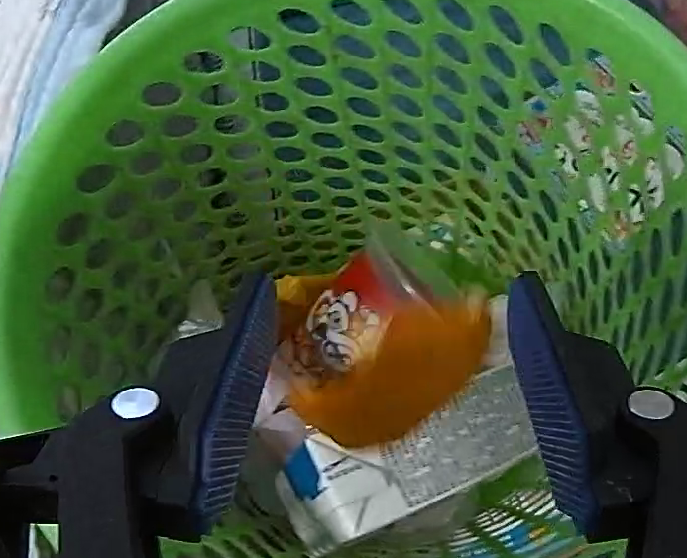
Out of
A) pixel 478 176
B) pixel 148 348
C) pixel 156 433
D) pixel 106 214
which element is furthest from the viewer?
pixel 478 176

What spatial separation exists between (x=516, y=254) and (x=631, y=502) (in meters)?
0.279

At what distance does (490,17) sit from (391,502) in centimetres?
20.2

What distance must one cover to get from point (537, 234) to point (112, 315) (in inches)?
8.43

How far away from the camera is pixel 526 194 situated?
0.981ft

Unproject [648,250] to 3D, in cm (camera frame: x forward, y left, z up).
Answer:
(23.2, -12.6, 0.7)

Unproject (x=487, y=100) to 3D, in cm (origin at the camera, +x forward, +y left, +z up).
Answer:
(27.2, -6.8, 8.3)

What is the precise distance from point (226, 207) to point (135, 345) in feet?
0.282

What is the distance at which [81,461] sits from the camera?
0.239 feet

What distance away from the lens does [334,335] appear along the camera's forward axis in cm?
29.1

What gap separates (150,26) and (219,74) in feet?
0.127

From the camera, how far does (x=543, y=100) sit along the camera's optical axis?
25.3 cm

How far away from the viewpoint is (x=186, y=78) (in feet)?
0.796

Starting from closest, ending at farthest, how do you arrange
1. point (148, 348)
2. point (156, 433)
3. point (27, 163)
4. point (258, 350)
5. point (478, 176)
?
point (156, 433), point (258, 350), point (27, 163), point (148, 348), point (478, 176)

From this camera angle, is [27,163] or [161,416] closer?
[161,416]

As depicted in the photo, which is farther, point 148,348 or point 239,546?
point 148,348

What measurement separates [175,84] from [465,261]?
20.0cm

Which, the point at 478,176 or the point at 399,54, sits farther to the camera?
the point at 478,176

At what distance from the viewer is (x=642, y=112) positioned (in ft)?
0.689

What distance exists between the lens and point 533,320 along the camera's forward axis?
10.8 cm

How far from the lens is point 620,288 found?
262 mm

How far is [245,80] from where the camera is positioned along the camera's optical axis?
0.259 metres

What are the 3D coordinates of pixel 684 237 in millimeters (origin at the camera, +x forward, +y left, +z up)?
(203, -126, 10)
